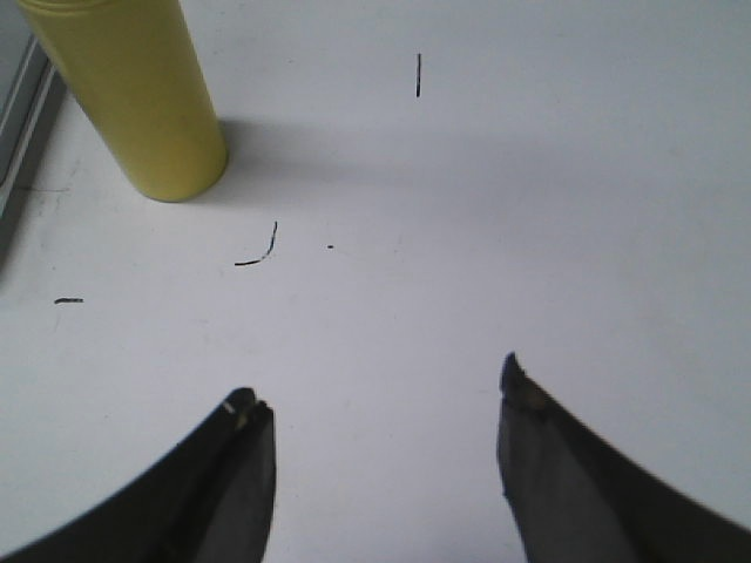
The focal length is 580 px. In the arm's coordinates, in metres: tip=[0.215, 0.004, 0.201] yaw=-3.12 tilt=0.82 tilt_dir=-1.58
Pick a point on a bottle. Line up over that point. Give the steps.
Bottle: at (123, 55)
Spot straight below the gripper: (373, 505)
Offset right in the image ≈ -0.106 m
Offset up in the image ≈ 0.171 m
Image right, in the arm's axes = (cos(yaw), sin(yaw)) = (cos(-3.12), sin(-3.12)) = (-1.000, -0.022)
Image up, in the arm's axes = (-sin(yaw), cos(yaw)) = (0.022, -1.000)
Move = offset right × image right + offset up × image up = -0.106 × (-1.000, -0.022) + 0.171 × (0.022, -1.000) = (0.110, -0.169) m
New position = tip + move = (0.215, 0.004) + (0.110, -0.169) = (0.325, -0.165) m
Distance to move = √(0.110² + (-0.169)²) = 0.202 m
Lined up already (within 0.02 m)? 0.202 ≥ 0.02, so no
